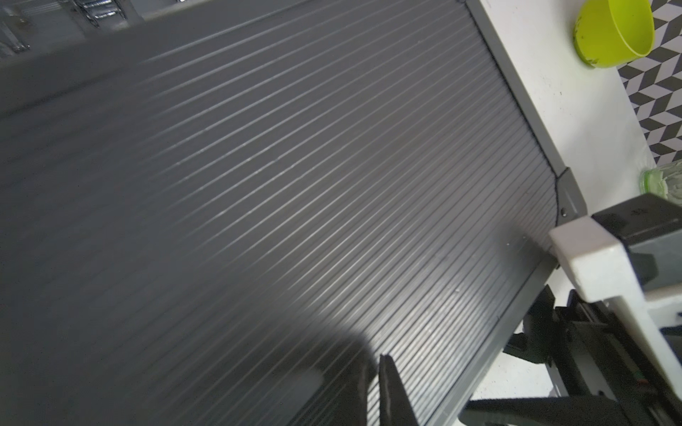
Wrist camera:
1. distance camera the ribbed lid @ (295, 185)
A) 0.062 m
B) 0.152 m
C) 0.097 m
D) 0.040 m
C)
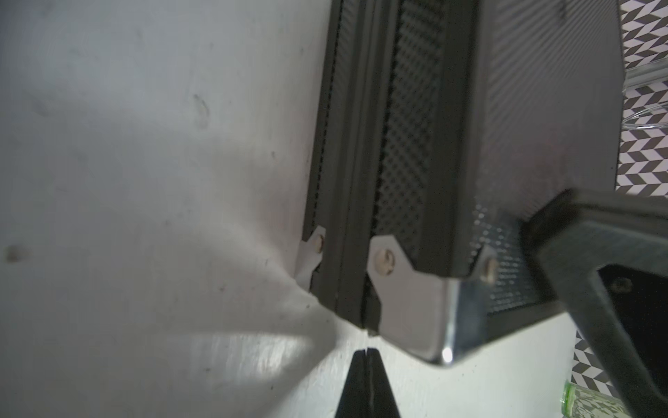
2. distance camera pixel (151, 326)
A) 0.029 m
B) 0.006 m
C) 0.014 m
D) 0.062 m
D)
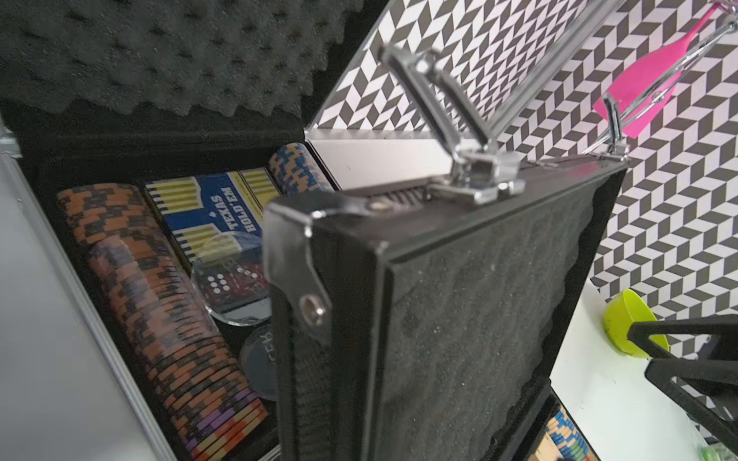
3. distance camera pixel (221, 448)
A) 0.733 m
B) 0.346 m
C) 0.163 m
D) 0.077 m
C)
